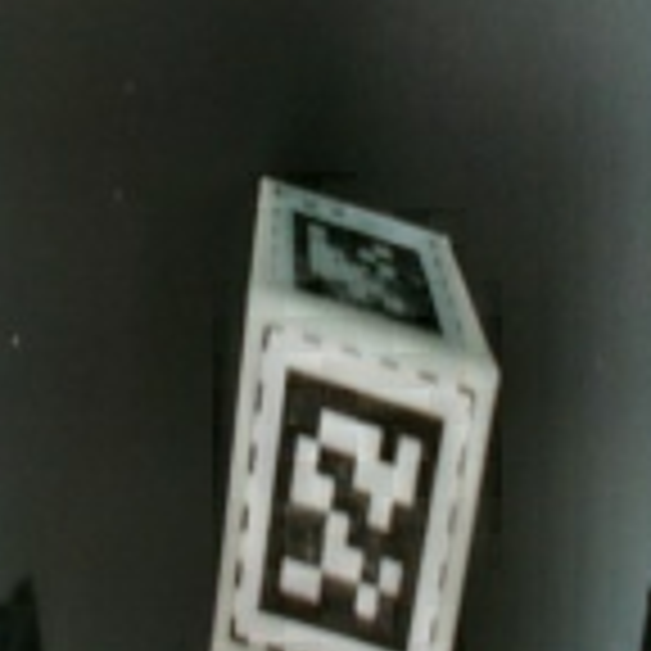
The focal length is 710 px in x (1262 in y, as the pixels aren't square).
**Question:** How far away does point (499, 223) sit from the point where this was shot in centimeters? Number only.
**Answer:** 11.5

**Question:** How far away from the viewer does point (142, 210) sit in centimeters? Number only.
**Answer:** 11.2

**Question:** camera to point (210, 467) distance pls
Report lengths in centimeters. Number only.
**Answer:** 12.1

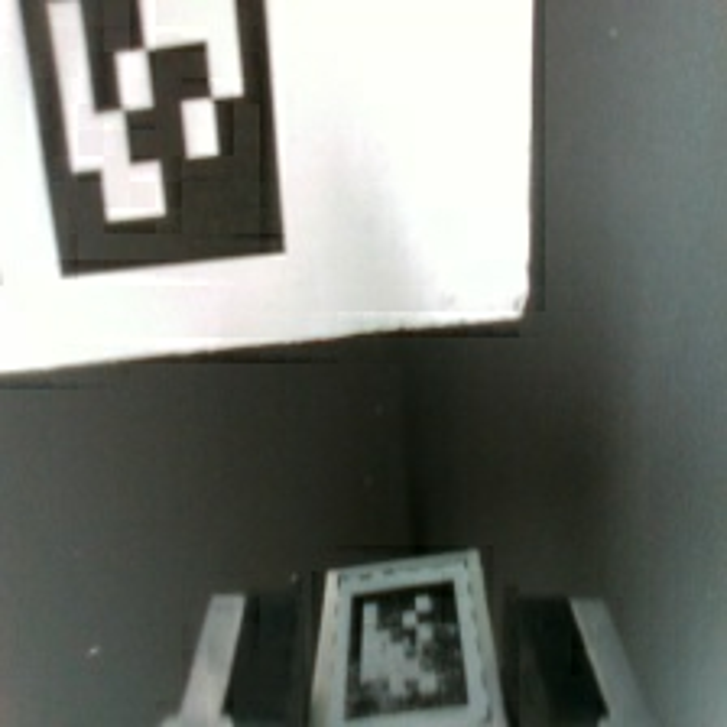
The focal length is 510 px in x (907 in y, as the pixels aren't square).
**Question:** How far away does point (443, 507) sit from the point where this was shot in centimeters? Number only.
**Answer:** 11.6

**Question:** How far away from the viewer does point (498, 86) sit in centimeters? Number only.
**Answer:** 10.0

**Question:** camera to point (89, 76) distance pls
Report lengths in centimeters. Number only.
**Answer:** 10.1

